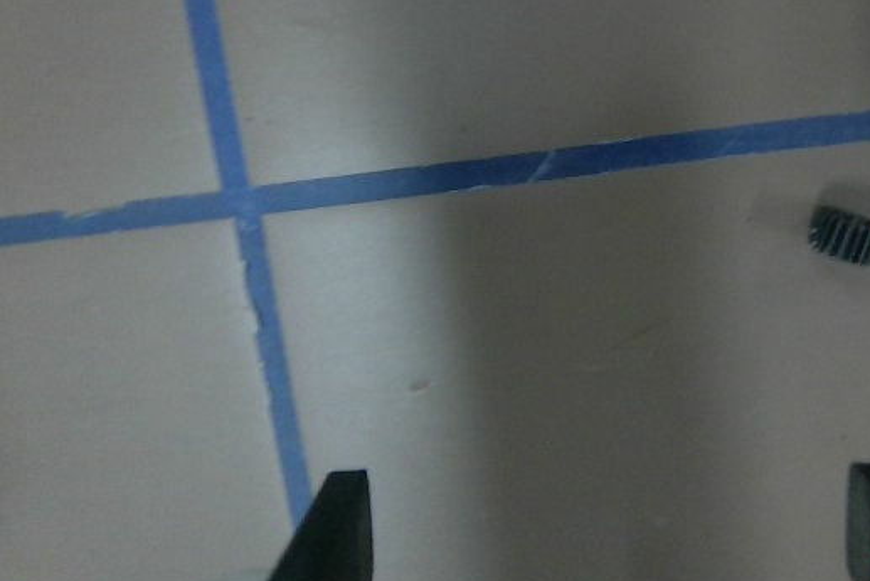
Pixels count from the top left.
Q: How should I move, left or right, to get my gripper in line with the small black toothed bearing gear? Use a full sentence.
A: Compared with the jaws, the small black toothed bearing gear is off to the right.
Q: how far till the fingertips are even with the small black toothed bearing gear
Measure in cm. Use a full sentence.
A: The approach depth from the fingertips to the small black toothed bearing gear is about 9.9 cm.
